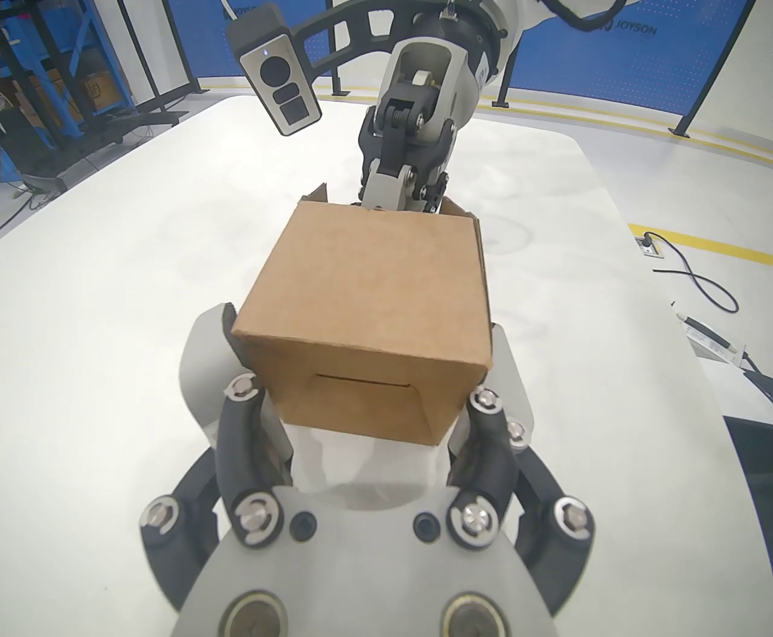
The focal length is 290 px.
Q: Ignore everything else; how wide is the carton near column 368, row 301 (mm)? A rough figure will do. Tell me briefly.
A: Best guess: 83 mm.
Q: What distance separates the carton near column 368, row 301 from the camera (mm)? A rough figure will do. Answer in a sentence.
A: The carton near column 368, row 301 sits about 100 mm away.
